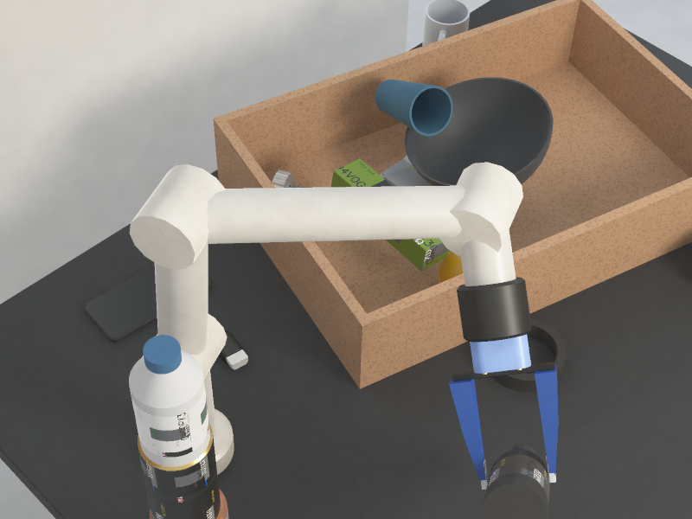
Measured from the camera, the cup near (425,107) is 5.5 ft away.
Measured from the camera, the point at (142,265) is 5.3 ft away.
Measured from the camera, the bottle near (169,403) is 3.3 ft away.
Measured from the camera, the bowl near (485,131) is 5.7 ft away.
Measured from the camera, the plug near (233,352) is 5.0 ft away.
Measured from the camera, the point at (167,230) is 3.6 ft away.
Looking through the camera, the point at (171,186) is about 3.7 ft away.
